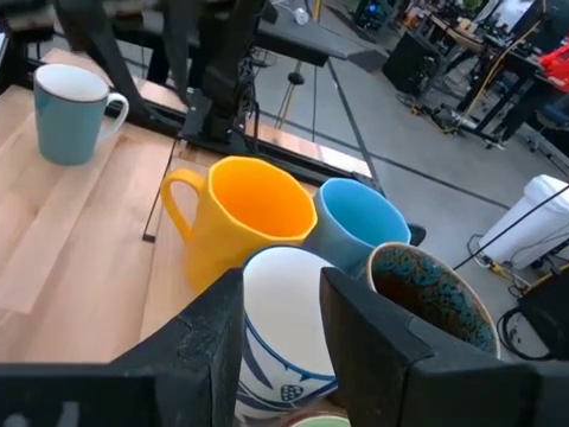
Please tell me whether point (494,312) or point (345,84) is farther from the camera. Tell me briefly.

Point (345,84), by depth.

Give me the range from the camera to point (415,172). Round it. Answer in a sentence.

It's about 3.4 m away.

Which sits further from the lens, point (558,163) or point (517,198)? Answer in a sentence.

I think point (558,163).

Which sits further from the lens, point (379,115) or point (545,210)? Answer in a sentence.

Point (379,115) is the farther one.

